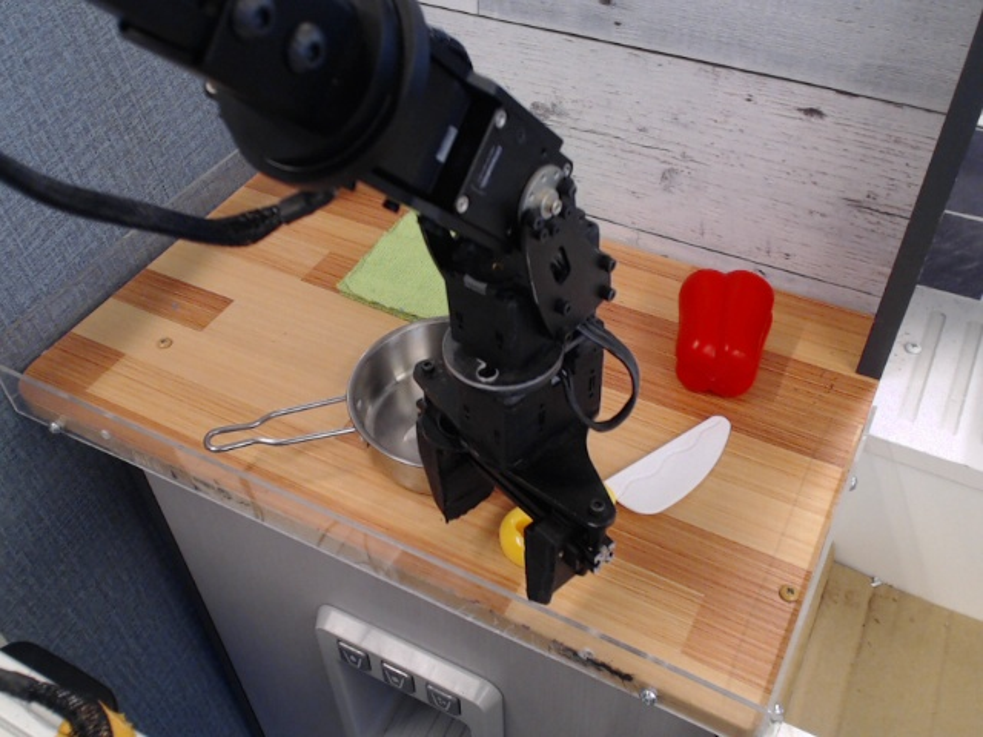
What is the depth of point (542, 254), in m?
0.257
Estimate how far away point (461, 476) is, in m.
0.381
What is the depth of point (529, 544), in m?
0.332
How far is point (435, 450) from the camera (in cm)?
36.0
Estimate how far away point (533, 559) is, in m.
0.336
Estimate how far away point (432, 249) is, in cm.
28.6
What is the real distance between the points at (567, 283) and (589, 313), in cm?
2.3
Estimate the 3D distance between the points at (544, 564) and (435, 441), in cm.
6.5
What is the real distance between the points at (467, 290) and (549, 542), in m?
0.096
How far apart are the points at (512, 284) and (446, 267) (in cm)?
2.2
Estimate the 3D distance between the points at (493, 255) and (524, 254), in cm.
3.1
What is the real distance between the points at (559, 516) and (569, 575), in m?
0.049
